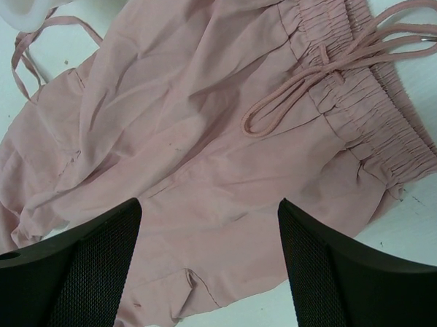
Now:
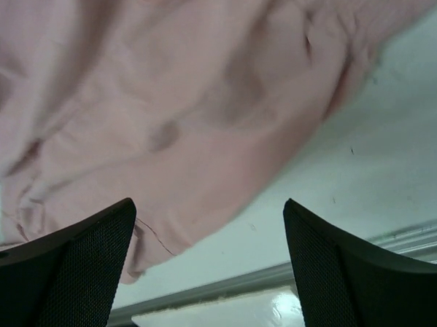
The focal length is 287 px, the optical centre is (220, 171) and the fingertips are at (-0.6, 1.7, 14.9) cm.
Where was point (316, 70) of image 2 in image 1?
[363, 194]
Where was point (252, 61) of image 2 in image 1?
[318, 184]
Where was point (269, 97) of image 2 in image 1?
[324, 201]
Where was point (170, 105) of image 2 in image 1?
[251, 200]
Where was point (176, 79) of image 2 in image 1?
[259, 184]
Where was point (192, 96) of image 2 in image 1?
[270, 198]
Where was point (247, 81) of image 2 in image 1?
[312, 192]
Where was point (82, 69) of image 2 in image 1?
[183, 161]
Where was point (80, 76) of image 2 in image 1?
[180, 165]
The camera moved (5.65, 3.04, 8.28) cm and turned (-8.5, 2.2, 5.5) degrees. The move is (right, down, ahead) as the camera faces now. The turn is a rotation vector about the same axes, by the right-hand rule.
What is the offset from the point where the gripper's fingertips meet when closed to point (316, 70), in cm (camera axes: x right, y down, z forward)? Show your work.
Same point in image 1: (363, 194)
Lens distortion: small
Without the rotation = (363, 194) rotated by (8.5, -2.2, -5.5) degrees = (349, 138)
Parallax in y = 138 - 70 = 68 px
Pixels from centre = 138 - 171 = -33 px
Depth = (focal length * move down - pixels from centre * move ahead) / parallax = (287 * 3.04 - (-33) * 8.28) / 68 = (872.48 - (-273.24)) / 68 = 1145.72 / 68 = 16.8 cm
Right of the camera = (x - centre x) * depth / focal length = (316 - 220) * 16.8 / 287 = 5.6 cm
Down from the camera = (y - centre y) * depth / focal length = (70 - 171) * 16.8 / 287 = -5.9 cm
Offset = (right, down, depth) - fingertips = (5.6, -5.9, 16.8) - (-0.6, 1.7, 14.9) = (6.2, -7.6, 1.9) cm
Between the fingers? no
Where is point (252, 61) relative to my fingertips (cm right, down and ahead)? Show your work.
Same point in image 1: (318, 184)
Lens distortion: small
Without the rotation = (318, 184) rotated by (8.5, -2.2, -5.5) degrees = (305, 133)
Parallax in y = 133 - 61 = 72 px
Pixels from centre = 133 - 171 = -38 px
Depth = (focal length * move down - pixels from centre * move ahead) / parallax = (287 * 3.04 - (-38) * 8.28) / 72 = (872.48 - (-314.64)) / 72 = 1187.12 / 72 = 16.5 cm
Right of the camera = (x - centre x) * depth / focal length = (252 - 220) * 16.5 / 287 = 1.8 cm
Down from the camera = (y - centre y) * depth / focal length = (61 - 171) * 16.5 / 287 = -6.3 cm
Offset = (right, down, depth) - fingertips = (1.8, -6.3, 16.5) - (-0.6, 1.7, 14.9) = (2.4, -8.0, 1.6) cm
Between the fingers? no
